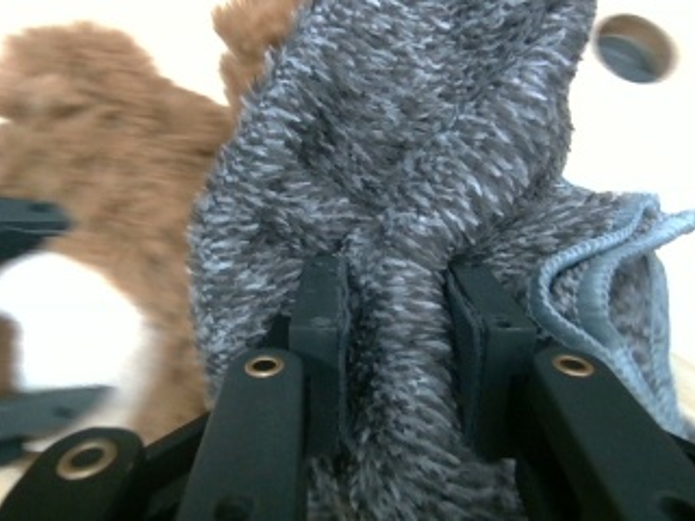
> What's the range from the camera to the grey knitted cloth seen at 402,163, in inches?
4.2 inches
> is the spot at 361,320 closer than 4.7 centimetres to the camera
No
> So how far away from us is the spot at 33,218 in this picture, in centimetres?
12.8 centimetres
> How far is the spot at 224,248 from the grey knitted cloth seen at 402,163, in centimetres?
4.5 centimetres
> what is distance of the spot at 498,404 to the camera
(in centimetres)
7.7 centimetres
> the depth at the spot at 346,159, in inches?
4.5 inches
